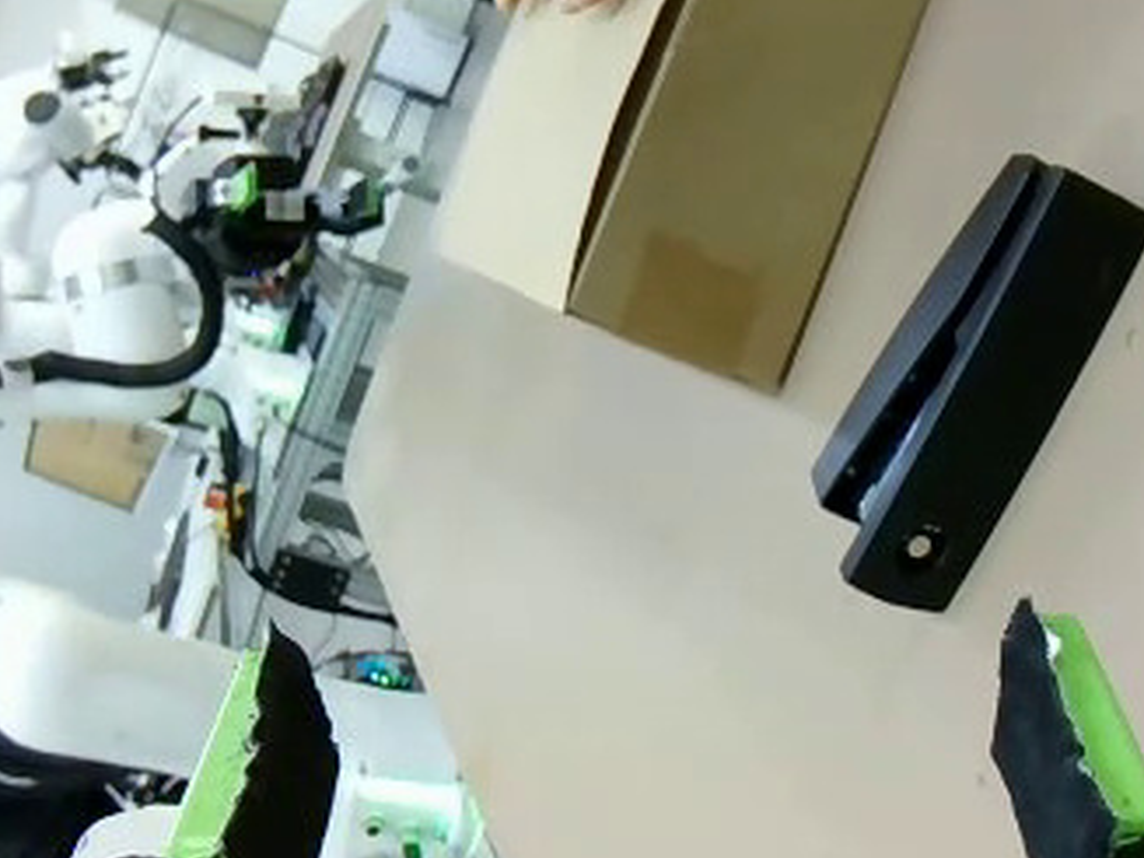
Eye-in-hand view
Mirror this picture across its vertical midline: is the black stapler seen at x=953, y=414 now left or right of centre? left
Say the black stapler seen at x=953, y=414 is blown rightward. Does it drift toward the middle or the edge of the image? the edge
